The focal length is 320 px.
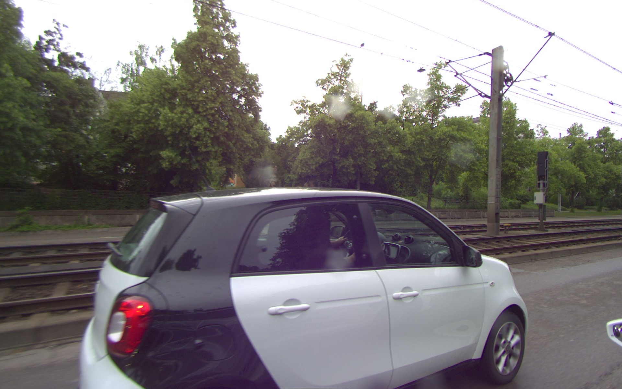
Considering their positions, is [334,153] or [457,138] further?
[457,138]

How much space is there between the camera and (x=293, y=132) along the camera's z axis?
24.2 metres

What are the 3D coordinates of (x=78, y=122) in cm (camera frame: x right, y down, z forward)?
(-1350, -411, 1837)

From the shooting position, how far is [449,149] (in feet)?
83.5

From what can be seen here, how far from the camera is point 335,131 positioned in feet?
70.2

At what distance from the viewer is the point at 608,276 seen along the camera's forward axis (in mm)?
6132

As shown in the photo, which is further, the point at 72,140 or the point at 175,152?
the point at 72,140

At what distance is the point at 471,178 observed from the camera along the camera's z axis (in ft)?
108

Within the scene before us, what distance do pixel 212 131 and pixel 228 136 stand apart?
2658 millimetres

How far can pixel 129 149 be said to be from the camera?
2050 centimetres

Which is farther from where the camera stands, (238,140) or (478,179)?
(478,179)

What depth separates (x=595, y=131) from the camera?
46.8 m

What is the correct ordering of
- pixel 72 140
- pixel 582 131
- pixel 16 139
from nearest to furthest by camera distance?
1. pixel 16 139
2. pixel 72 140
3. pixel 582 131

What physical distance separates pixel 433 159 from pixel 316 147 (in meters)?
13.3

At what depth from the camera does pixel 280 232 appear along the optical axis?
3030 millimetres

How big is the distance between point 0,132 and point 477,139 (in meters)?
30.3

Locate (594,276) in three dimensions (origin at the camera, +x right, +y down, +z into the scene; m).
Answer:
(5.34, 1.46, 6.05)

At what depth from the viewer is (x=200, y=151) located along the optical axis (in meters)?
17.1

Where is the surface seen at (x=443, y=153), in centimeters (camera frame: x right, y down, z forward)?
(1058, -338, 2596)

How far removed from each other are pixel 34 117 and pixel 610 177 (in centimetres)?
5670

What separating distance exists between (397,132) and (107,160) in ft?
62.0

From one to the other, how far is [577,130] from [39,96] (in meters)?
55.5

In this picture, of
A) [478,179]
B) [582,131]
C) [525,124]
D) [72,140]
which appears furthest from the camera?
[582,131]
